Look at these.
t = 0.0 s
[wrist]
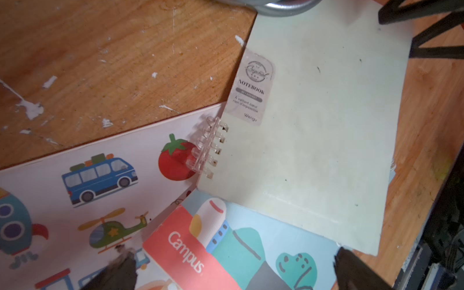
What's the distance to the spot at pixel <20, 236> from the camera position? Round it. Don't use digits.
five inches
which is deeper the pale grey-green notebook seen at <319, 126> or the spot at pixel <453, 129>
the spot at pixel <453, 129>
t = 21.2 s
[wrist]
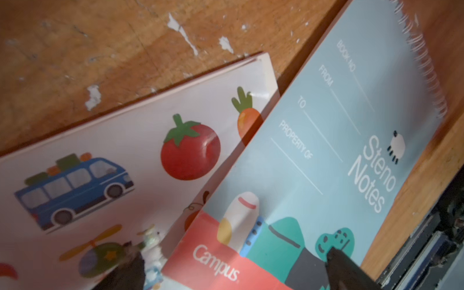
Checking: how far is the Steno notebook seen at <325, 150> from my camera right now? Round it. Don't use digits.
six inches
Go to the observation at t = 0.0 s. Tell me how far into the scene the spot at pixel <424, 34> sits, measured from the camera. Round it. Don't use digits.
eight inches
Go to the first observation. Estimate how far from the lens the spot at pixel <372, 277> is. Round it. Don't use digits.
three inches
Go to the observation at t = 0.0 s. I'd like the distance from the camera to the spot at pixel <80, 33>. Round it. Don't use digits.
six inches
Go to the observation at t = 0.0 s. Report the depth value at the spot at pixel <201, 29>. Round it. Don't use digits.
seven inches
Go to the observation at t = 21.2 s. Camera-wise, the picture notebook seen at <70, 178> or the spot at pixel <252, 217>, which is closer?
the picture notebook seen at <70, 178>
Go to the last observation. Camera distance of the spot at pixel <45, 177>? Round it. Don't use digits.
three inches
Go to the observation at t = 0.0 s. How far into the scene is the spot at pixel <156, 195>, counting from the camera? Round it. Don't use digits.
six inches
